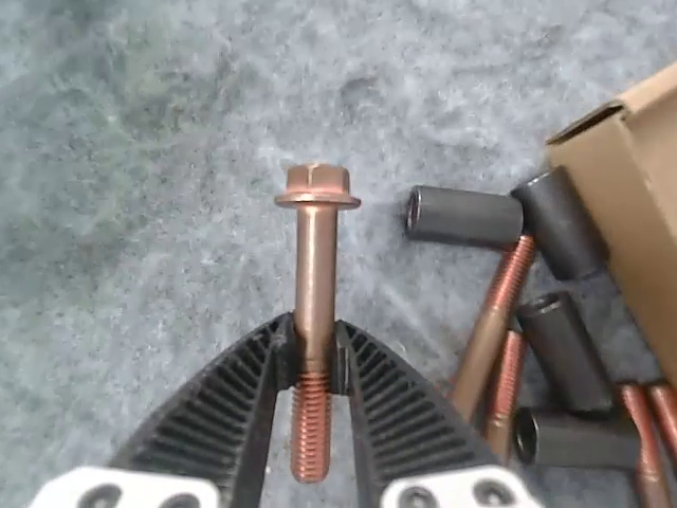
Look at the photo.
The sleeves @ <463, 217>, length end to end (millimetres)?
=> ~40 millimetres.
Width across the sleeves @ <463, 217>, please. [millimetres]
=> ~19 millimetres.
